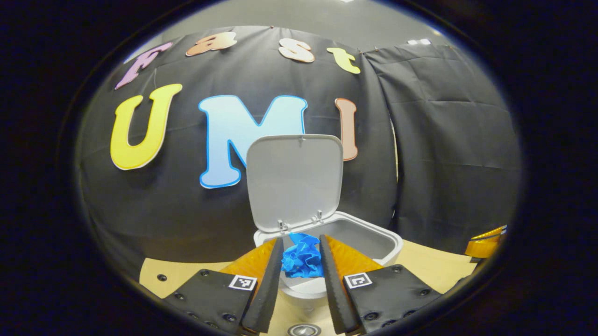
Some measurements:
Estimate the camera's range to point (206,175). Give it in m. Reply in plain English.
I'd say 0.423 m.
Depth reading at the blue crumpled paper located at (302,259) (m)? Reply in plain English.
0.111 m, roughly.
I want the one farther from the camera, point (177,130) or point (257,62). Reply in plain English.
That's point (257,62).
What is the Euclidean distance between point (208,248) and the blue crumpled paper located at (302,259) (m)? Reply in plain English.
I get 0.543 m.
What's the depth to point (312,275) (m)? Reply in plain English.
Roughly 0.099 m.
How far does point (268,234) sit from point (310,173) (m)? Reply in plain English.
Looks like 0.171 m.
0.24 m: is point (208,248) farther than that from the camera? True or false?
True
